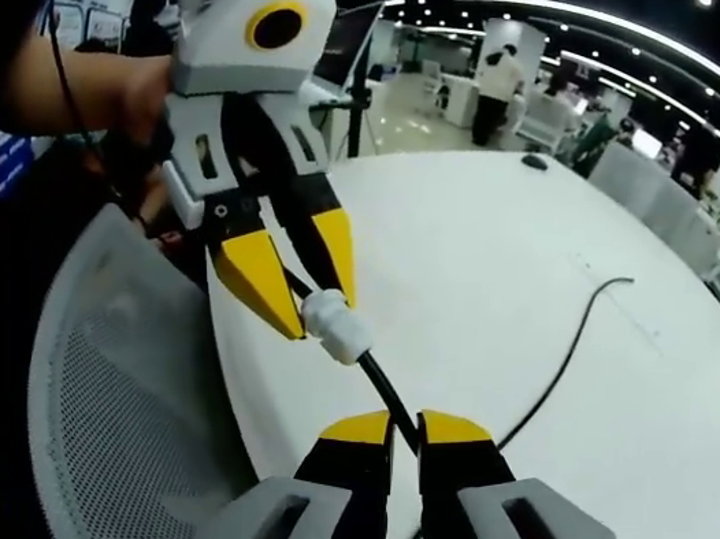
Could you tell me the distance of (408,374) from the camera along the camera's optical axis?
0.280 m

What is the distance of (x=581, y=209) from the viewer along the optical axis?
617 millimetres

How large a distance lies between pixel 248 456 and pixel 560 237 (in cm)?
63.9

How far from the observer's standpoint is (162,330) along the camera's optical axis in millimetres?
256

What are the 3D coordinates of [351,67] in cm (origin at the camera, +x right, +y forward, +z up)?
(-3.2, 49.8, 41.9)

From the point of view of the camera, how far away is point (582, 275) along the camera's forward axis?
0.410m

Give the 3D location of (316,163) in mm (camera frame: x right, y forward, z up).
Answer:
(-24, 149, 57)

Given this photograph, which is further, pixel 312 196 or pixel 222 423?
pixel 222 423

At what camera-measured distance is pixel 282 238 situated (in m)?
0.425

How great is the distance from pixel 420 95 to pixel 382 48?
1593 mm

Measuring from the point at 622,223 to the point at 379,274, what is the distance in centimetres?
81.5

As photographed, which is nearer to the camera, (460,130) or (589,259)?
(589,259)

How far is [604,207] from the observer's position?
671 mm

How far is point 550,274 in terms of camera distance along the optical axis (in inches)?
15.97

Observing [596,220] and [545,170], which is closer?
[596,220]

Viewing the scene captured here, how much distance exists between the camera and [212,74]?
0.098 m

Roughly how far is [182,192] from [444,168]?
67.1 centimetres

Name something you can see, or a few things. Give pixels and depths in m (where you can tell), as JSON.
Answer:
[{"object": "cable", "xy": [389, 398]}, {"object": "mesh chair", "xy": [123, 452]}, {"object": "gland", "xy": [334, 322], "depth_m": 0.116}]
